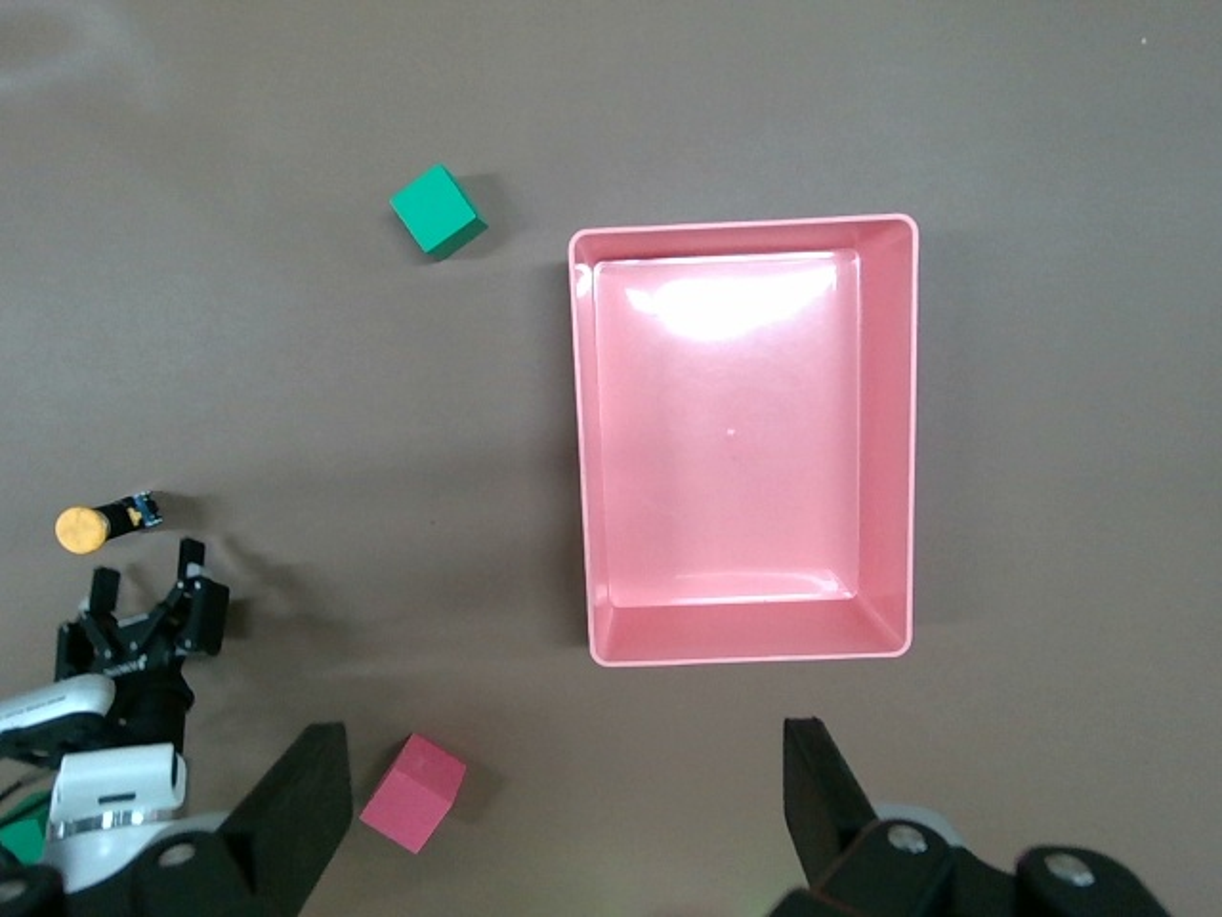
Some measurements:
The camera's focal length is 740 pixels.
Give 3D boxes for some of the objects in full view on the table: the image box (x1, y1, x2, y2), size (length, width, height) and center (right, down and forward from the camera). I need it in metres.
1. green cube: [390, 164, 487, 258], [0.053, 0.051, 0.049], [-0.131, -0.191, 0.581] m
2. black cylinder with yellow cap: [55, 491, 162, 554], [0.037, 0.033, 0.097], [-0.404, 0.048, 0.608] m
3. pink plastic tray: [569, 216, 918, 665], [0.331, 0.256, 0.071], [0.103, -0.012, 0.591] m

